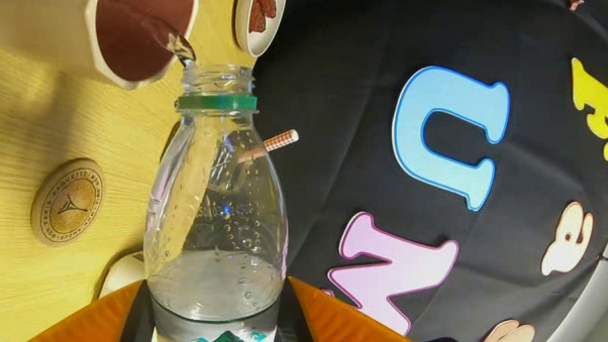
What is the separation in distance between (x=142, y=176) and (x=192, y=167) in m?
0.283

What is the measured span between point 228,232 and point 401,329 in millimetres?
763

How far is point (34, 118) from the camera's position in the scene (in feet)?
0.558

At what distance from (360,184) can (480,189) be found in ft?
1.011

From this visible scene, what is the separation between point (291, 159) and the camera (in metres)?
0.709

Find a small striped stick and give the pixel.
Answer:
(280, 141)

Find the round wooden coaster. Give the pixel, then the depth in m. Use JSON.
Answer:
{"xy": [68, 202], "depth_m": 0.228}

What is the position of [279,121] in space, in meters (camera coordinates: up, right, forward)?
(0.124, -0.052, 0.716)

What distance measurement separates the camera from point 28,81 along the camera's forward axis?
0.504ft

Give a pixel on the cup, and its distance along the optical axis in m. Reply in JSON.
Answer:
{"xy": [90, 5], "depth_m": 0.078}

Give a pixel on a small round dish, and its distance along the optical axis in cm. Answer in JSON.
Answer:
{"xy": [262, 5], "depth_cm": 53.6}

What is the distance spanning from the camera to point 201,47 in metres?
0.416

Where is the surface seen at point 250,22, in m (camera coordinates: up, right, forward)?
(0.302, -0.083, 0.530)

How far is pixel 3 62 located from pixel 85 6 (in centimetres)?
11.7

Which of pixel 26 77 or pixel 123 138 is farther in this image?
pixel 123 138

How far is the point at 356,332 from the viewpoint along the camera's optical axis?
0.105 m

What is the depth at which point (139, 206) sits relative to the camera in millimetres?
365

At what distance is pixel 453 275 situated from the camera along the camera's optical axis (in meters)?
0.701

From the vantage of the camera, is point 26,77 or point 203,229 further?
point 26,77

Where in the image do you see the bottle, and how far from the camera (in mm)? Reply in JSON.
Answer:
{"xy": [216, 245], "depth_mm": 109}

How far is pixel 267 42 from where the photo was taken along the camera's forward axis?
639 millimetres
